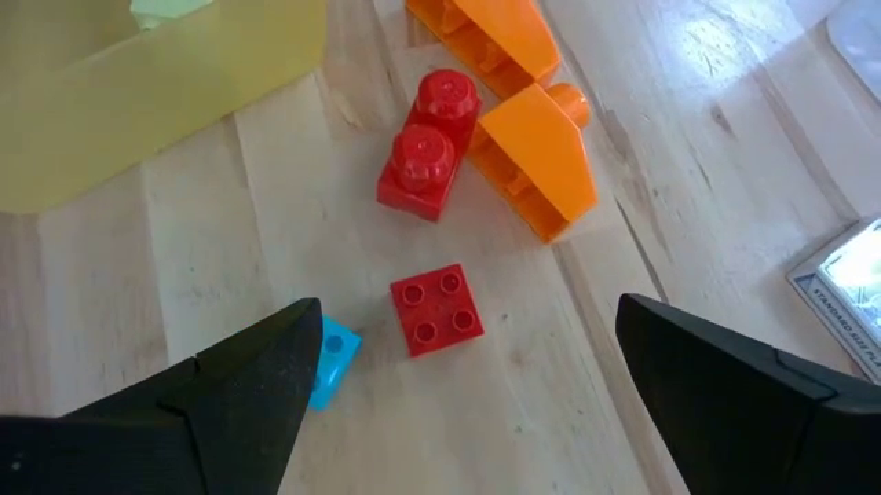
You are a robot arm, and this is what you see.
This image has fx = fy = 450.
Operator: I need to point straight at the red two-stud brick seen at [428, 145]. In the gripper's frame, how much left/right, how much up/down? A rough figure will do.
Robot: Left: 15 mm, up: 29 mm.
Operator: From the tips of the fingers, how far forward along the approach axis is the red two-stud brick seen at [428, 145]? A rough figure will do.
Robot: About 96 mm.
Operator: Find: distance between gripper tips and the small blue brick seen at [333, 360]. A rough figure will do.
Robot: About 85 mm.
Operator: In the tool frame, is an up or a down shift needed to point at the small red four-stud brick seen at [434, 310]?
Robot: Down.
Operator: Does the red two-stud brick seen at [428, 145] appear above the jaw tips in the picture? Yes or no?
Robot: Yes.
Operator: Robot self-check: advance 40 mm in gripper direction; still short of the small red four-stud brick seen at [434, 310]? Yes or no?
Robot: Yes.
